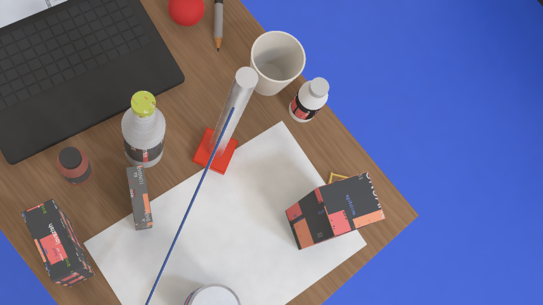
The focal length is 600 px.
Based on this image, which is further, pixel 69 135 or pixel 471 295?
pixel 471 295

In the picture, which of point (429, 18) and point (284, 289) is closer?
point (284, 289)

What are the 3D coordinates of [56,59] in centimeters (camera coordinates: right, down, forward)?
(-34.2, -14.8, 95.7)

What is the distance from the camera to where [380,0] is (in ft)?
7.033

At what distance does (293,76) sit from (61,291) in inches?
19.04

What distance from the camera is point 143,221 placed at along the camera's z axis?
85.6 cm

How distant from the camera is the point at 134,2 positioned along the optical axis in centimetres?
100.9

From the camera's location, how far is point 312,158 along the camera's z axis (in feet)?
3.329

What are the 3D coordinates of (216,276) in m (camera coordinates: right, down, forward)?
(-0.085, 0.193, 0.933)

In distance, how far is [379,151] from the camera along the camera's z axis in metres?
1.995

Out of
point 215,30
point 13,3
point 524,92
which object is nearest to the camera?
point 13,3

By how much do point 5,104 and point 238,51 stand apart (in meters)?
0.383

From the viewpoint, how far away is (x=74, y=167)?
2.778 ft

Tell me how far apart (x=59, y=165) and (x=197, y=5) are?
34.1 cm

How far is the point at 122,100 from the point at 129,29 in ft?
0.403

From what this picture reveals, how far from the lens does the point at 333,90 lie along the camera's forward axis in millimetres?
2018

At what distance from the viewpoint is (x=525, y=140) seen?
2.118 metres
